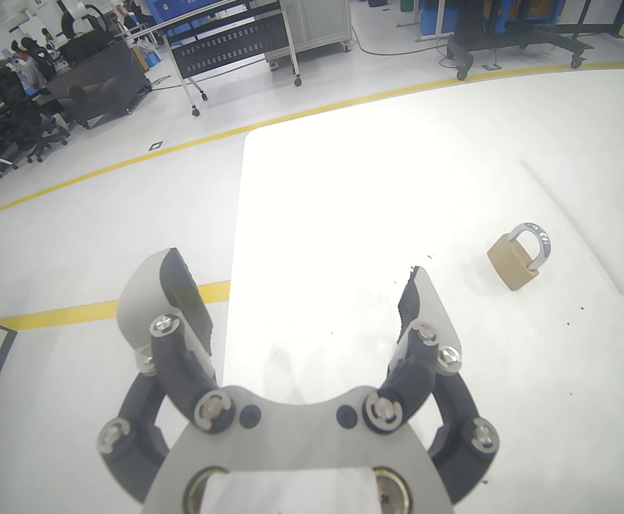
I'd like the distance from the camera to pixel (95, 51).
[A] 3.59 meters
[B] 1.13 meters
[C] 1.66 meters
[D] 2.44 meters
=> D
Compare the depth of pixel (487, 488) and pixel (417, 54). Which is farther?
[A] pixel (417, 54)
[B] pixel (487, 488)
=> A
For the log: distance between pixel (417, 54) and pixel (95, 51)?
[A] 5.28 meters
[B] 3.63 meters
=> B
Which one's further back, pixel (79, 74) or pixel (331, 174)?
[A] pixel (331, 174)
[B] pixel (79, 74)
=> B
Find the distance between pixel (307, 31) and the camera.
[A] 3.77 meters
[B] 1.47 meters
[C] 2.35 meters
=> C
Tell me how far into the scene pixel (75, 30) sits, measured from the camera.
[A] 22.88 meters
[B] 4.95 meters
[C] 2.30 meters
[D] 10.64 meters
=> C
